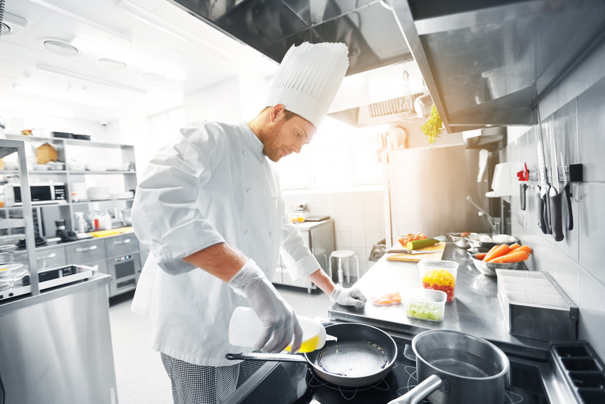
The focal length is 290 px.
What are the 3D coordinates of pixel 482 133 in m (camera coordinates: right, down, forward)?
(1.31, -0.49, 2.08)

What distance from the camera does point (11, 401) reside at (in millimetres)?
1354

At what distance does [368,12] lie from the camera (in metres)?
0.88

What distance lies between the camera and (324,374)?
0.68 m

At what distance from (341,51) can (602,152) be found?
781mm

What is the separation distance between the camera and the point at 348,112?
2.36m

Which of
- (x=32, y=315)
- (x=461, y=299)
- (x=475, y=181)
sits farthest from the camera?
(x=475, y=181)

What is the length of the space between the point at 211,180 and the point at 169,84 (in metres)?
4.01

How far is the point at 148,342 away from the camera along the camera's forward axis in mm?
2699

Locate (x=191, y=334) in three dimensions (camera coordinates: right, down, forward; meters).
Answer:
(-0.39, 0.47, 1.01)

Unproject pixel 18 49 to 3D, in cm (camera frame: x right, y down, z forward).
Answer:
(-314, -168, 316)

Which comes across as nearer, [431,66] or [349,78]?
[431,66]

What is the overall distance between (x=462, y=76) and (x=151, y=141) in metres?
6.33

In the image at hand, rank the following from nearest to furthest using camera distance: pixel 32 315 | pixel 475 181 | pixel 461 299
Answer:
pixel 461 299 → pixel 32 315 → pixel 475 181

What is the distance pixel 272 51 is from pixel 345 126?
136 inches

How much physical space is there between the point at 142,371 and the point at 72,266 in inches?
42.8

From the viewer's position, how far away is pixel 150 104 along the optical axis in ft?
16.7

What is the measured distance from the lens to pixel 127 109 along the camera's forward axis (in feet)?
17.5

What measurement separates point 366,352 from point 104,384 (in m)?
1.74

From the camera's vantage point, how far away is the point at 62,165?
362 cm

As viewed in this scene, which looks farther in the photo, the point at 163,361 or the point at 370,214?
the point at 370,214

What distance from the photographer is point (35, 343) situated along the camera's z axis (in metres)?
1.45

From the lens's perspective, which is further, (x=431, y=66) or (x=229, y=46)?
(x=229, y=46)
